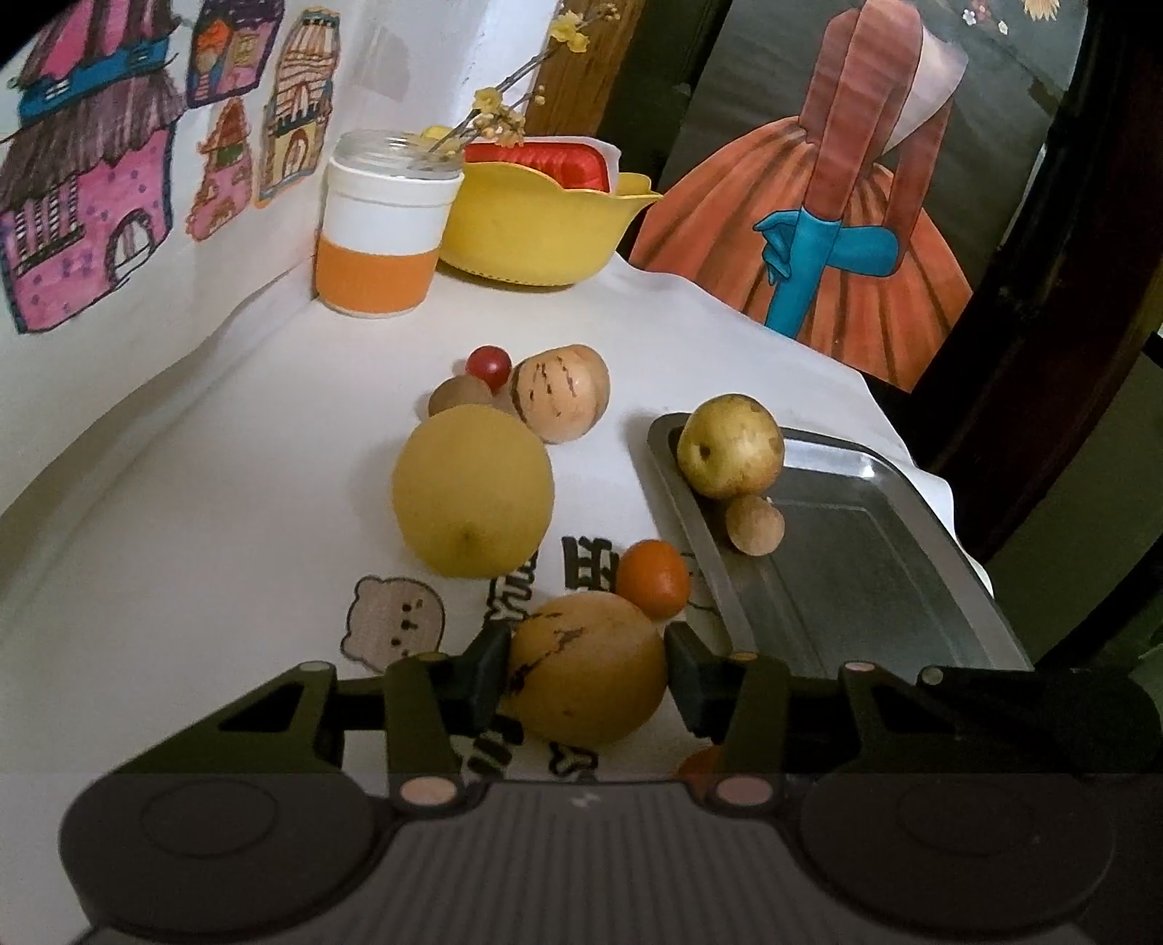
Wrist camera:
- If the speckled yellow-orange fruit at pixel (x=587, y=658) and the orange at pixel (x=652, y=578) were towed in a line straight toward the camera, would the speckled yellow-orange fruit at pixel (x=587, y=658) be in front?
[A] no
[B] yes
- B
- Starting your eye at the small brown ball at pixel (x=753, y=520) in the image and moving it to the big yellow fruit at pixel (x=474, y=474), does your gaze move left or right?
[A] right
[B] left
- B
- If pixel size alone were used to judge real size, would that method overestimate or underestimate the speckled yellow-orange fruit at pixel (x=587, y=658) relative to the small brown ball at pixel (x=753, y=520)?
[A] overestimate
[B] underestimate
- A
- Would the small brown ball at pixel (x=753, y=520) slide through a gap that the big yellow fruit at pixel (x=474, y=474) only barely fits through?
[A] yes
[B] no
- A
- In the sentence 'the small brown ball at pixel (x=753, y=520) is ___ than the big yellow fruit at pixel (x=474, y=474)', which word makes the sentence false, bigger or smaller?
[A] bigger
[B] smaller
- A
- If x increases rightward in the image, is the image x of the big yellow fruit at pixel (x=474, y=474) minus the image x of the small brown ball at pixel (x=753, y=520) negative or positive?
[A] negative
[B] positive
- A
